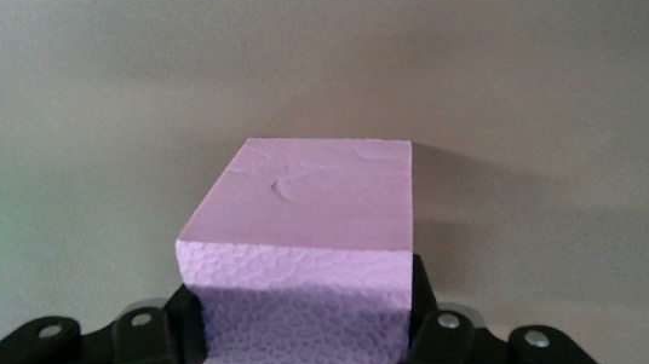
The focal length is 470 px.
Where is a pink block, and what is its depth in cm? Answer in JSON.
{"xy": [294, 249], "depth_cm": 11.2}
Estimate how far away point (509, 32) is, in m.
0.139
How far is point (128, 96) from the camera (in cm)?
17.4
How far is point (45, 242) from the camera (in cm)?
21.7
